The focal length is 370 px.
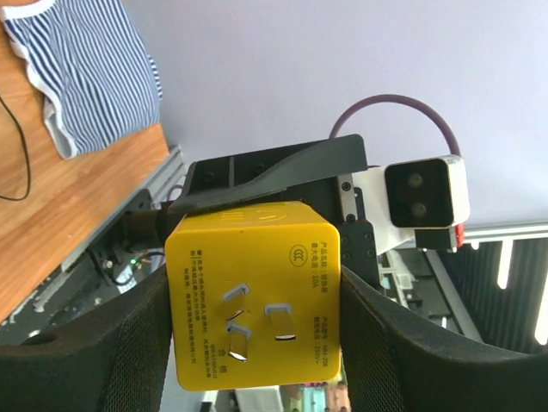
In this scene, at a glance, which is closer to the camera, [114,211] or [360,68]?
[114,211]

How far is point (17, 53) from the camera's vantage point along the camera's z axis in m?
0.39

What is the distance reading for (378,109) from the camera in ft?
2.51

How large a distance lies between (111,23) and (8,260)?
401mm

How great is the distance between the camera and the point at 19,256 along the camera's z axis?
1.239 ft

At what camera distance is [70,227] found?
46.1 cm

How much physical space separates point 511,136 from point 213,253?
82.8 cm

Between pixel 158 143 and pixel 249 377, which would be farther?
pixel 158 143

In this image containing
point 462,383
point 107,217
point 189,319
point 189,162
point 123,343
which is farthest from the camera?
point 189,162

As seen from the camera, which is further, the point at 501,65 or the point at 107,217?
the point at 501,65

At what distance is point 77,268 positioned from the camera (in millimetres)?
468

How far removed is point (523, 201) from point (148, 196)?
795 millimetres

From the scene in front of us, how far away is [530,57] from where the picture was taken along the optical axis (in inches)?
27.23

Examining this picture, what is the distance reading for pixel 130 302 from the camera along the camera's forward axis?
0.333ft

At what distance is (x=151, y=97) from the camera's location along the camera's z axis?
0.64 m

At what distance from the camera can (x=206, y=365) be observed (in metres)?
0.13

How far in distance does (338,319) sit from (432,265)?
4.28 meters

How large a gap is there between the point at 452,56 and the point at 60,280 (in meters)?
0.75

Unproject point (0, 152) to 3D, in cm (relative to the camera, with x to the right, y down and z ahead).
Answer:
(-28.3, -5.5, 36.9)

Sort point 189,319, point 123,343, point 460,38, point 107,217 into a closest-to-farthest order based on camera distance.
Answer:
point 123,343, point 189,319, point 107,217, point 460,38

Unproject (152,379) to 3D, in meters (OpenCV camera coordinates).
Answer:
(-0.035, 0.049, 0.103)

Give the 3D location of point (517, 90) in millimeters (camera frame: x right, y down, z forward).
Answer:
(463, -219, 722)

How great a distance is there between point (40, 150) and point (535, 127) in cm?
86.3
